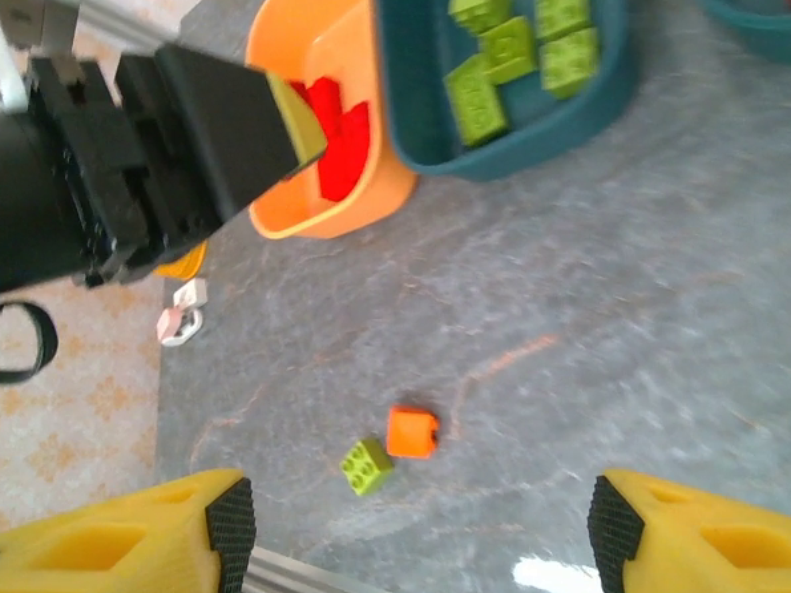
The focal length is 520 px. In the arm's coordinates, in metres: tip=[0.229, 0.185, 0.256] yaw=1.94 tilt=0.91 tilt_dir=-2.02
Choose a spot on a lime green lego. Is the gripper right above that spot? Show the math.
Lime green lego: at (367, 467)
Where the gripper would land: (722, 416)
Error right in the image ≈ -0.243 m
Error up in the image ≈ -0.046 m
Image right, in the arm's axes = (cos(yaw), sin(yaw)) = (cos(1.94), sin(1.94)) = (-0.361, 0.933)
Image up, in the arm's axes = (-sin(yaw), cos(yaw)) = (-0.933, -0.361)
Move = error right · image right + error up · image up = -0.243 · (-0.361, 0.933) + (-0.046) · (-0.933, -0.361) = (0.131, -0.210) m
New position = tip + move = (0.229, 0.185) + (0.131, -0.210) = (0.360, -0.025) m
Distance to move = √(0.131² + (-0.210)²) = 0.248 m
Lined up (within 0.02 m)? 0.248 ≥ 0.02, so no
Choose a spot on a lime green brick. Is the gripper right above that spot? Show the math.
Lime green brick: at (476, 108)
Where the gripper would land: (722, 416)
Error right in the image ≈ -0.136 m
Error up in the image ≈ 0.217 m
Image right, in the arm's axes = (cos(yaw), sin(yaw)) = (cos(1.94), sin(1.94)) = (-0.361, 0.933)
Image up, in the arm's axes = (-sin(yaw), cos(yaw)) = (-0.933, -0.361)
Move = error right · image right + error up · image up = -0.136 · (-0.361, 0.933) + 0.217 · (-0.933, -0.361) = (-0.153, -0.205) m
New position = tip + move = (0.229, 0.185) + (-0.153, -0.205) = (0.076, -0.020) m
Distance to move = √((-0.153)² + (-0.205)²) = 0.256 m
Lined up (within 0.02 m)? 0.256 ≥ 0.02, so no
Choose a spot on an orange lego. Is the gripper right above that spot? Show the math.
Orange lego: at (411, 428)
Where the gripper would land: (722, 416)
Error right in the image ≈ -0.199 m
Error up in the image ≈ -0.015 m
Image right, in the arm's axes = (cos(yaw), sin(yaw)) = (cos(1.94), sin(1.94)) = (-0.361, 0.933)
Image up, in the arm's axes = (-sin(yaw), cos(yaw)) = (-0.933, -0.361)
Move = error right · image right + error up · image up = -0.199 · (-0.361, 0.933) + (-0.015) · (-0.933, -0.361) = (0.086, -0.180) m
New position = tip + move = (0.229, 0.185) + (0.086, -0.180) = (0.315, 0.005) m
Distance to move = √(0.086² + (-0.180)²) = 0.199 m
Lined up (within 0.02 m)? 0.199 ≥ 0.02, so no
